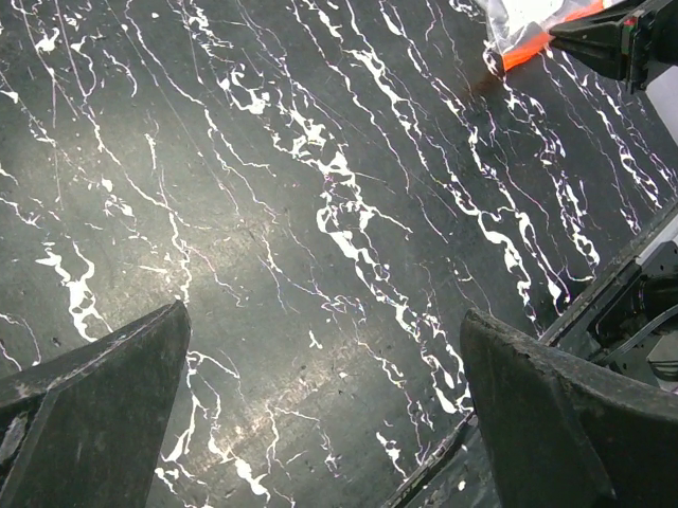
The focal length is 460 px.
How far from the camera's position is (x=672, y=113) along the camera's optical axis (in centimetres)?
64.0

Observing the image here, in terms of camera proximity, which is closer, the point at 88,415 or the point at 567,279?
the point at 88,415

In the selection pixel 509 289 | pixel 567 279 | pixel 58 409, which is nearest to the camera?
pixel 58 409

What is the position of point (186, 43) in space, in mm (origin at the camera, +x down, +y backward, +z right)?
(-167, -359, -121)

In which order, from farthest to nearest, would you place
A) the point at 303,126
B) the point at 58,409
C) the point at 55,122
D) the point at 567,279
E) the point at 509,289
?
the point at 567,279 → the point at 509,289 → the point at 303,126 → the point at 55,122 → the point at 58,409

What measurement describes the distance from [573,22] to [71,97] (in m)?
0.468

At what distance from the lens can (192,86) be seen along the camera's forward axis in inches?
13.90

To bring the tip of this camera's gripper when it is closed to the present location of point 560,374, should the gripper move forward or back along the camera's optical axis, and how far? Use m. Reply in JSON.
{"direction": "back", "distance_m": 0.061}

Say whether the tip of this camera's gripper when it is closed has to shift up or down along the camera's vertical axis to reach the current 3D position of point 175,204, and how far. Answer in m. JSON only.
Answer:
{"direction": "up", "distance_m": 0.055}

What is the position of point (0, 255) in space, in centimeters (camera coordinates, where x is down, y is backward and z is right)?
(0.1, -27.4, -20.8)

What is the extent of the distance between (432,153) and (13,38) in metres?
0.345

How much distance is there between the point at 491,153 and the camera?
47.6 cm

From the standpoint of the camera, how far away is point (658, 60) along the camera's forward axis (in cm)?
42.8

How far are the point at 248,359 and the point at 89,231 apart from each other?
0.138m

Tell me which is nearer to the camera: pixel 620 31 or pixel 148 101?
pixel 148 101

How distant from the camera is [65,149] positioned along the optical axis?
0.303 meters

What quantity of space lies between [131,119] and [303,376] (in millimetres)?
225

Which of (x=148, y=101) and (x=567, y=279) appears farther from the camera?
(x=567, y=279)

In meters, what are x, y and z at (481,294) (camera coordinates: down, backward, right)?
(0.038, -0.427, 0.132)

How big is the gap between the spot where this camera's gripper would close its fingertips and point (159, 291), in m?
0.197

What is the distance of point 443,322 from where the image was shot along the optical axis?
1.318 ft

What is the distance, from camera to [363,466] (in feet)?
1.120

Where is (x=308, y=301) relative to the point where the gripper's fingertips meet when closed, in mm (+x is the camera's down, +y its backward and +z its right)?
(16, -204, -18)

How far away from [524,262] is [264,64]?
1.017 ft

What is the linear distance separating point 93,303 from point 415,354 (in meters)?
0.246

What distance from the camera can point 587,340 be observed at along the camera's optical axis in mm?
472

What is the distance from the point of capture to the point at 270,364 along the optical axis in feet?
1.080
